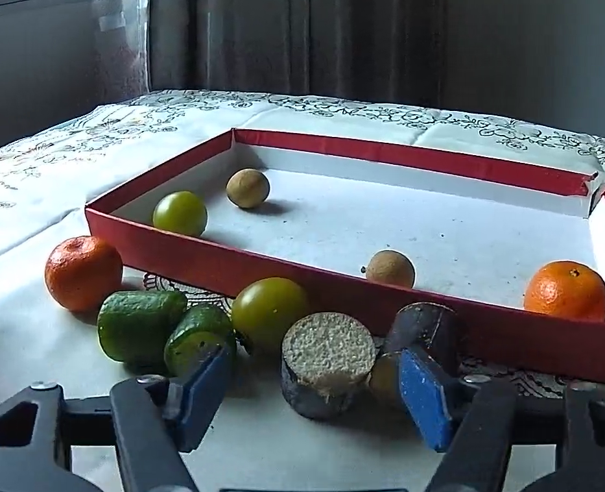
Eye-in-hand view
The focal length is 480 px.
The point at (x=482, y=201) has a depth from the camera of 356 mm.
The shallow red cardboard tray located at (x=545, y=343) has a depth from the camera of 193 mm.
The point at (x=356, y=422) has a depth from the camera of 183 mm.
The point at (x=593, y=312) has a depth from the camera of 195 mm.
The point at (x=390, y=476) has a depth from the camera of 159 mm.
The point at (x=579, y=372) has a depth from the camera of 193 mm.
